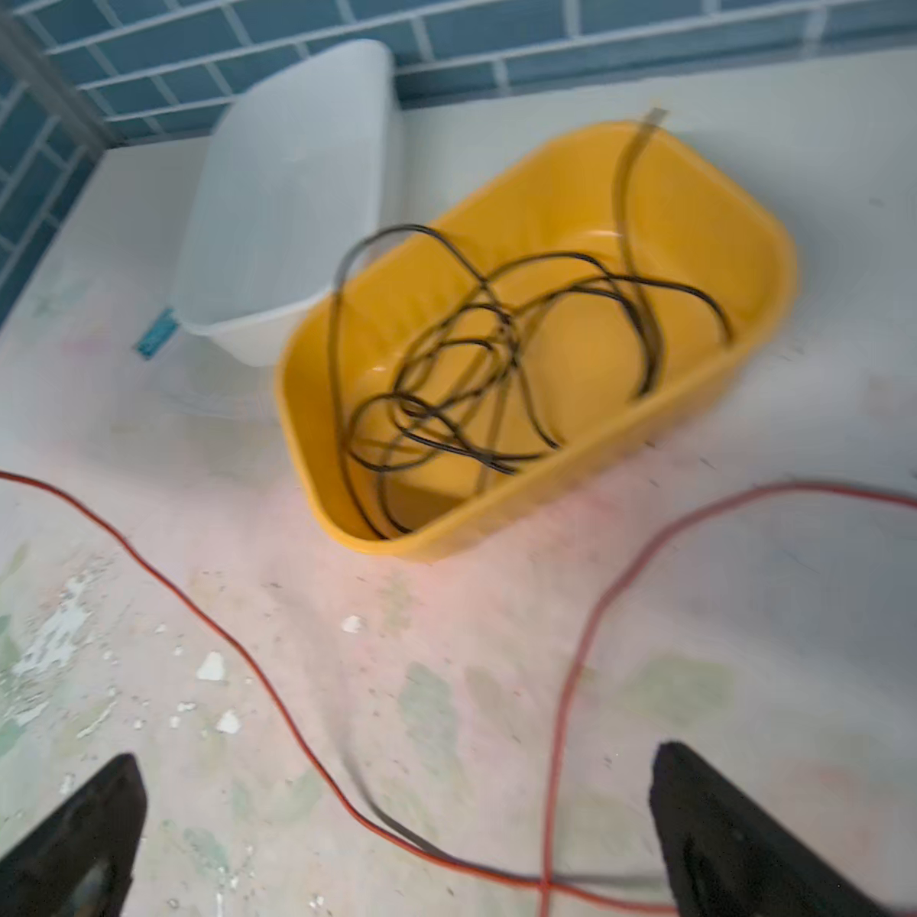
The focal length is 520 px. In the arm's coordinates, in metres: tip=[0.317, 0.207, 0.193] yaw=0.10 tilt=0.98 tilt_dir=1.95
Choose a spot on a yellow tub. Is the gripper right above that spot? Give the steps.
Yellow tub: pixel (713, 243)
Going straight down, the gripper lands at: (534, 760)
Gap right in the picture ≈ 0.123 m
Gap up in the picture ≈ 0.219 m
Picture right, in the arm's axes = (cos(yaw), sin(yaw)) = (cos(0.10), sin(0.10)) = (0.995, 0.100)
Picture up, in the arm's axes = (-sin(yaw), cos(yaw)) = (-0.100, 0.995)
Move = gap right × picture right + gap up × picture up = 0.123 × (0.995, 0.100) + 0.219 × (-0.100, 0.995) = (0.100, 0.230) m
Goal = tip + move = (0.317, 0.207) + (0.100, 0.230) = (0.417, 0.437) m
Distance to move = √(0.100² + 0.230²) = 0.251 m
Lined up (within 0.02 m)? 0.251 ≥ 0.02, so no
